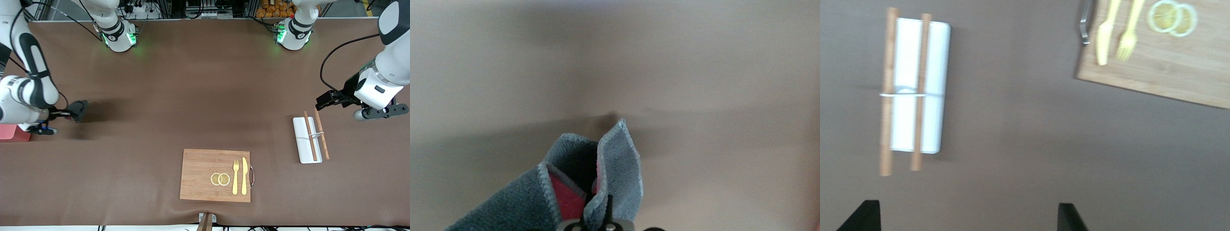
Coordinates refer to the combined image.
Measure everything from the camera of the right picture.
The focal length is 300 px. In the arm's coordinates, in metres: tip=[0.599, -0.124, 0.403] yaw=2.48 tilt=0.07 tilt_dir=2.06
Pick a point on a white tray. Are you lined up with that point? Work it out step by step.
White tray: pixel (936, 92)
Spot straight below the gripper: (969, 114)
Error right in the image ≈ -0.059 m
Error up in the image ≈ 0.044 m
Image right, in the arm's axes = (cos(yaw), sin(yaw)) = (cos(2.48), sin(2.48)) = (-0.789, 0.614)
Image up, in the arm's axes = (-sin(yaw), cos(yaw)) = (-0.614, -0.789)
Move = error right × image right + error up × image up = -0.059 × (-0.789, 0.614) + 0.044 × (-0.614, -0.789) = (0.020, -0.071) m
Goal = tip + move = (0.599, -0.124) + (0.020, -0.071) = (0.619, -0.195) m
Distance to move = √(0.020² + (-0.071)²) = 0.074 m
Lined up (within 0.02 m)? 0.074 ≥ 0.02, so no
